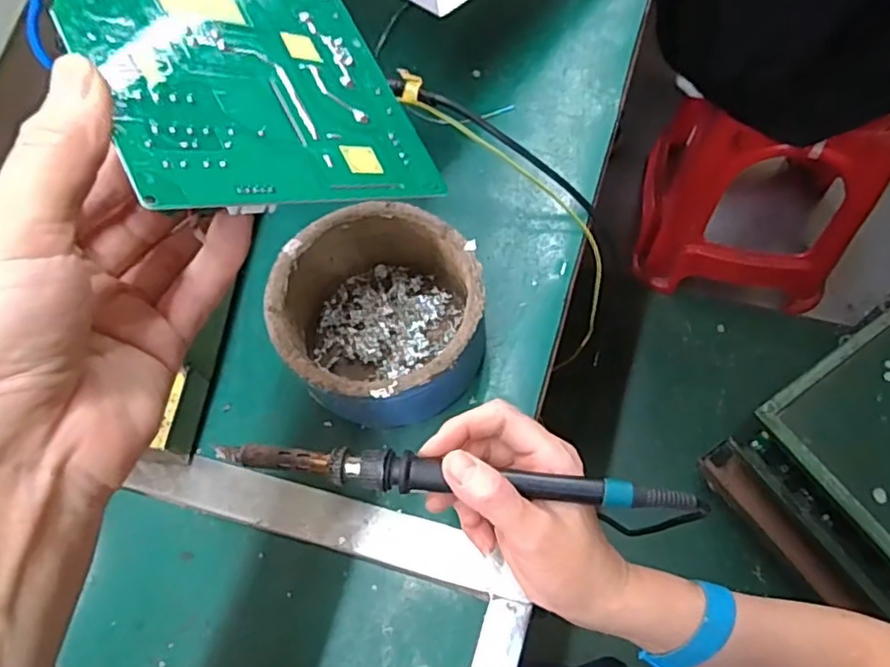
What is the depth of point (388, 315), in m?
0.354
